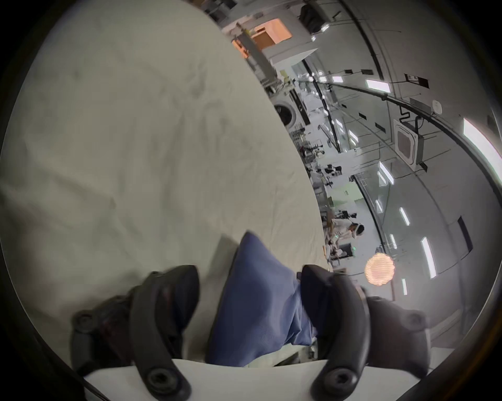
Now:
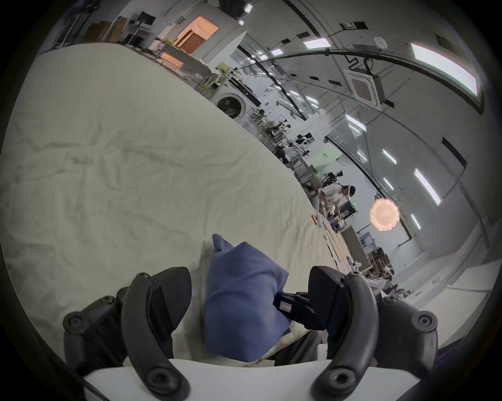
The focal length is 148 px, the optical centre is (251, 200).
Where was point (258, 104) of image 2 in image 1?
[307, 123]
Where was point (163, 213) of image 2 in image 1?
[249, 205]
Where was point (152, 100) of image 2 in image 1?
[239, 82]
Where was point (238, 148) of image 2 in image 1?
[291, 162]
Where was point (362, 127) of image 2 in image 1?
[390, 179]
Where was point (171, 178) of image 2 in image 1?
[256, 171]
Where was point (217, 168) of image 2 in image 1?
[281, 176]
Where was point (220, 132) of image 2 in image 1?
[281, 140]
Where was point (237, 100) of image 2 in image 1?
[289, 112]
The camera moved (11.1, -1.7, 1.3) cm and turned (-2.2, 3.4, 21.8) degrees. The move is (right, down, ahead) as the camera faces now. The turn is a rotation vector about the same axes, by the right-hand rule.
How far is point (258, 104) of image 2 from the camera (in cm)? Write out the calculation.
Match in image 1: (307, 123)
Lens distortion: too large to triangulate
Depth ≈ 181.6 cm
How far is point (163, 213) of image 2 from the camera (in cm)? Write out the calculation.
Match in image 1: (249, 205)
Lens distortion: too large to triangulate
Depth ≈ 18.4 cm
